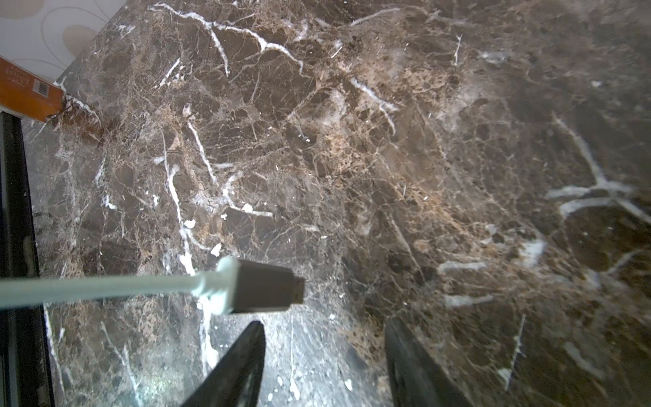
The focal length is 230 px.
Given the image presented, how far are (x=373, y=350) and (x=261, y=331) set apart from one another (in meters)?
0.073

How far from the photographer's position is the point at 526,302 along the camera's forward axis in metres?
0.115

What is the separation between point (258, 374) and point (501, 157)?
164 mm

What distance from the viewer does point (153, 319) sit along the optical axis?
7.24 inches

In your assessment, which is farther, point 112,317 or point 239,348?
point 112,317

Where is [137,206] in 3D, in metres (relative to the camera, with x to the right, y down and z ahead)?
(-0.186, 0.006, 0.226)

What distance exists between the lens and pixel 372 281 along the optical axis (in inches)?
5.52

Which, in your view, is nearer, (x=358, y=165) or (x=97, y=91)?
(x=358, y=165)

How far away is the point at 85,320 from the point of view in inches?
8.17

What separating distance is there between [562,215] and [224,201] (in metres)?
0.222

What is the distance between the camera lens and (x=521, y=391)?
107mm

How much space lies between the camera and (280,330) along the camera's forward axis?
0.150 metres

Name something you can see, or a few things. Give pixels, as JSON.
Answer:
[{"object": "orange box", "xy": [27, 92]}]

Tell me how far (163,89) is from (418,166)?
0.292 m

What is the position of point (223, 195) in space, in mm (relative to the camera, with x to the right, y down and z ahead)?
(-86, -4, 195)

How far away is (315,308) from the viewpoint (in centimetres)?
14.7

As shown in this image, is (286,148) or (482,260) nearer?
(482,260)

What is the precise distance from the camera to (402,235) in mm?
142
